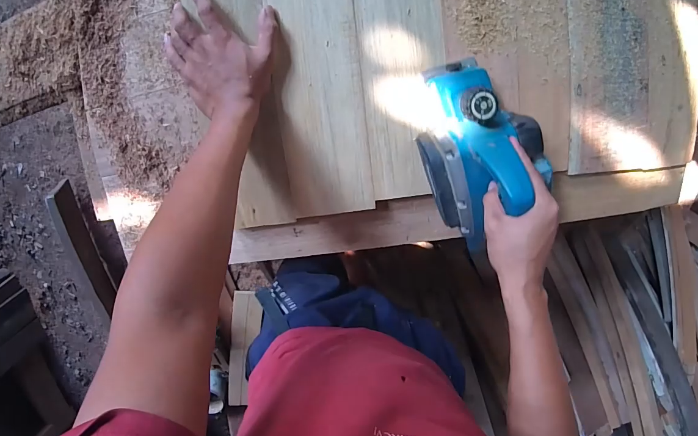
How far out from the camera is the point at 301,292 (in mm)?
605

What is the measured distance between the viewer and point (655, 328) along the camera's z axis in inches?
43.56

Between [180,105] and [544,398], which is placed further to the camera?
[180,105]

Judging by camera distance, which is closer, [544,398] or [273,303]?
[544,398]

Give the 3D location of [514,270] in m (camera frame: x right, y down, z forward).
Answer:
(0.173, 0.056, 0.367)

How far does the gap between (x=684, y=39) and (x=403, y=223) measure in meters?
0.636

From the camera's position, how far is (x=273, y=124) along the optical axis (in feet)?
1.543

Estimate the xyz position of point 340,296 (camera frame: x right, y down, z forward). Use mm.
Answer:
(-14, 129, 615)

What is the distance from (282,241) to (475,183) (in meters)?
0.296

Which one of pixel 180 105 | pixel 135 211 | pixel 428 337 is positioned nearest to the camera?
pixel 180 105

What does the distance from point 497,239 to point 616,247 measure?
58.48 inches

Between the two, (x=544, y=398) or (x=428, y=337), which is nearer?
(x=544, y=398)

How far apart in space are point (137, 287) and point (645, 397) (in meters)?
1.551

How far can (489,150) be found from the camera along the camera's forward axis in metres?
0.392

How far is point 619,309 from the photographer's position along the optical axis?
1160 millimetres

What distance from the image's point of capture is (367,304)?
0.631 metres

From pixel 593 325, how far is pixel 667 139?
2.939 ft

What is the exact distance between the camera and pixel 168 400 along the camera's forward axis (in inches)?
7.14

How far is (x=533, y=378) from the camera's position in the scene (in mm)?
347

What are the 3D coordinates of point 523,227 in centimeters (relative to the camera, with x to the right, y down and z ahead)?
(18.0, 0.9, 36.2)

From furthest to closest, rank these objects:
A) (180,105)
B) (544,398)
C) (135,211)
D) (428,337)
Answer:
(428,337), (135,211), (180,105), (544,398)

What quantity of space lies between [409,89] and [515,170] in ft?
0.582

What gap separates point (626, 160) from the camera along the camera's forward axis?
51.3 centimetres
